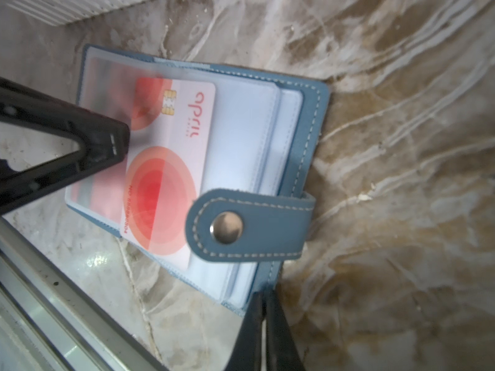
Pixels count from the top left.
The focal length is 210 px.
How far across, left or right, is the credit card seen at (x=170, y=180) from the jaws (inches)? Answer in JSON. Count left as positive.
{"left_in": 1.8}
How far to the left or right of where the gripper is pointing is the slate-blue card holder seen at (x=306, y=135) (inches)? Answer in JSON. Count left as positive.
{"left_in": -0.7}
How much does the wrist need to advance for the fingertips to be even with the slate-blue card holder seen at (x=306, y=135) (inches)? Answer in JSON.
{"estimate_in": 0.8}
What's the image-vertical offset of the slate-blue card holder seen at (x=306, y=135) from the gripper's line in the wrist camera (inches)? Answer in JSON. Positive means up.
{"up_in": 2.6}
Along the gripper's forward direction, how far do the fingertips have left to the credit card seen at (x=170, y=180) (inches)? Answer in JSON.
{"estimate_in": 1.3}
